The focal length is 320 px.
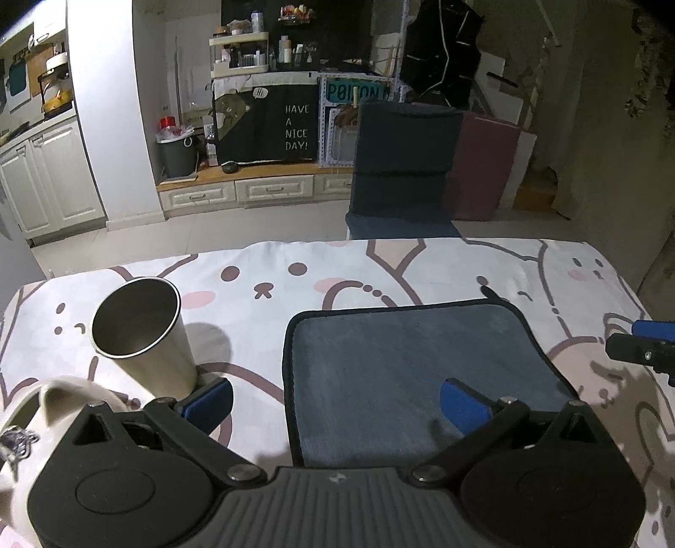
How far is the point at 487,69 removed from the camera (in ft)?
4.401

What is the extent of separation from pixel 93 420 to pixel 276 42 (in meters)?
1.948

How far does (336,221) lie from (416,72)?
3.334 ft

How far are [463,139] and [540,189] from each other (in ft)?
4.004

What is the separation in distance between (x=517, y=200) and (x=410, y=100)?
1303 mm

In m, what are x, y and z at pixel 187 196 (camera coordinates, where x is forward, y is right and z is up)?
(1.713, -0.923, 0.693)

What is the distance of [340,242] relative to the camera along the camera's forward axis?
0.449 m

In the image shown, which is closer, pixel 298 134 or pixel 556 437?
pixel 556 437

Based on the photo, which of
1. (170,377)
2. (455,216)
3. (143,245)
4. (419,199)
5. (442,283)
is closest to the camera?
(170,377)

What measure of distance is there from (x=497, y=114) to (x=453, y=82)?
0.445 metres

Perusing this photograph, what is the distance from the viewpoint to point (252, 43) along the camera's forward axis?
1.236 m

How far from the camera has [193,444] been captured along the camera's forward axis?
70 millimetres

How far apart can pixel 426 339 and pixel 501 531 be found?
0.301 meters

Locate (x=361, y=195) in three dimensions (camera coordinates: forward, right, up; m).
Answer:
(1.042, 0.086, 0.388)

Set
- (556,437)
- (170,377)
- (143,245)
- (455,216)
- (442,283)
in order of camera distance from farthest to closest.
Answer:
(455,216), (143,245), (442,283), (170,377), (556,437)

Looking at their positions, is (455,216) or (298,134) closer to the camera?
(298,134)

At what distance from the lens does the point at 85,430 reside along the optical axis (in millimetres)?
68

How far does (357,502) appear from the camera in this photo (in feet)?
0.170

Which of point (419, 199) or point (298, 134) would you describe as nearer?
point (419, 199)

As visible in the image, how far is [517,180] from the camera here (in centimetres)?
201.5

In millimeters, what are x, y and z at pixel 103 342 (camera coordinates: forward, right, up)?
(205, -190, -28)

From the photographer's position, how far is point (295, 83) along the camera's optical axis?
4.668 ft

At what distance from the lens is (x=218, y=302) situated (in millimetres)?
358
